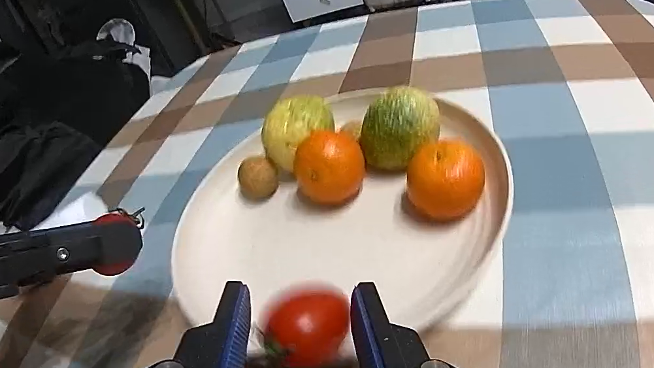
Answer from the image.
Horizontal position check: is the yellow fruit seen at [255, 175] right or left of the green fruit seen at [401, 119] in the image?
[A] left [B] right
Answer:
[A] left
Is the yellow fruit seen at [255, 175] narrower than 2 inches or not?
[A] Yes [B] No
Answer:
[A] Yes
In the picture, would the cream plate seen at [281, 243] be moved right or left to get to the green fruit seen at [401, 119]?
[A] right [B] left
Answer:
[A] right
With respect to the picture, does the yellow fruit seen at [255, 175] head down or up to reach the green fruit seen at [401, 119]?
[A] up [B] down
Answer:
[A] up
